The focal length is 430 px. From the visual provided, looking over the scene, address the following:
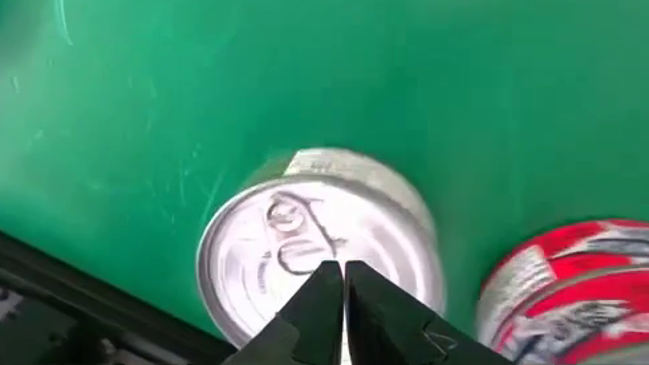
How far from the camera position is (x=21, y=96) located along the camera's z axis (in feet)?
0.556

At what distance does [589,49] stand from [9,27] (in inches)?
7.92

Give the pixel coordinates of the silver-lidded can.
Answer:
[320,244]

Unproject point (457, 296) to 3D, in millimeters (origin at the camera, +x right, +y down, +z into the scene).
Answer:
(55, 47, 178)

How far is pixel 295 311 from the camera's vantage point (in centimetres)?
7.4

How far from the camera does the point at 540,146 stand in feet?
0.487

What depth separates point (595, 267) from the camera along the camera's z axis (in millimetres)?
130

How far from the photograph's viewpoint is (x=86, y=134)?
0.565 ft

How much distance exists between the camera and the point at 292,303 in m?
0.078

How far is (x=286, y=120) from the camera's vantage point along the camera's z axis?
158mm

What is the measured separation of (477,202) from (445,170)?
17 millimetres

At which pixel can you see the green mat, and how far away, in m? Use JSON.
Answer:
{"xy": [406, 67], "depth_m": 0.144}

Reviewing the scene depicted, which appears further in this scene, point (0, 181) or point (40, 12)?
point (0, 181)

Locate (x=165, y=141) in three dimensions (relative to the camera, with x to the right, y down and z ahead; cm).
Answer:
(-6.3, -1.6, 16.8)

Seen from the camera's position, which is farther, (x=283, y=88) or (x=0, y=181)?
(x=0, y=181)

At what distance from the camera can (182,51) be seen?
15.3 centimetres

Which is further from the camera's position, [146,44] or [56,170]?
[56,170]

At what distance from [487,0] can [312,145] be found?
72 millimetres

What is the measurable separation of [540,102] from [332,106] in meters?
0.068
